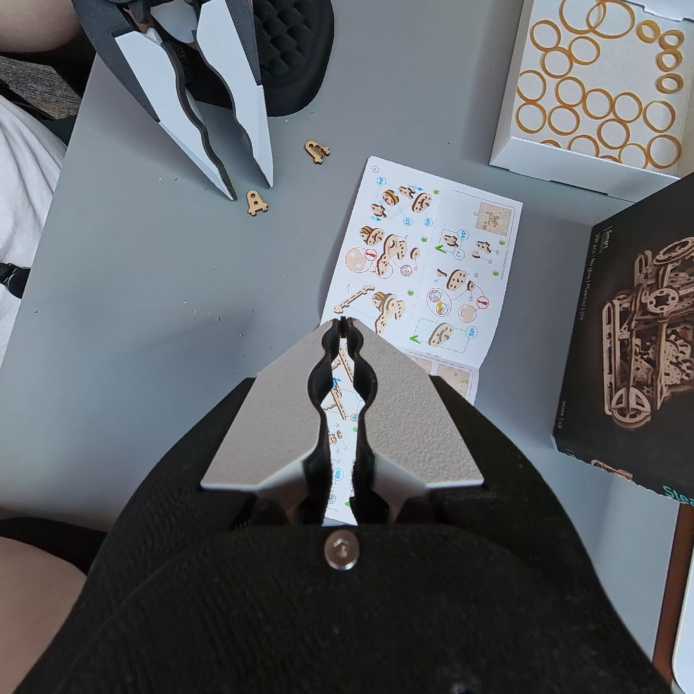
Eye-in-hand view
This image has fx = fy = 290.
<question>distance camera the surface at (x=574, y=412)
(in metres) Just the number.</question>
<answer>0.231</answer>
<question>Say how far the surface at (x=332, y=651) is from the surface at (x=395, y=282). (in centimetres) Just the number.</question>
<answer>22.5</answer>
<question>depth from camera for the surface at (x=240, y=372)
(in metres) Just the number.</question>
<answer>0.243</answer>
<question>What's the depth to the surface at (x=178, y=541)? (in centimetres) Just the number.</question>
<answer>5.5</answer>
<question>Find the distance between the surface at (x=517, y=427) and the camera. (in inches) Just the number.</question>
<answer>9.8</answer>
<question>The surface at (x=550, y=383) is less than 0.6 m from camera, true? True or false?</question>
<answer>True.</answer>
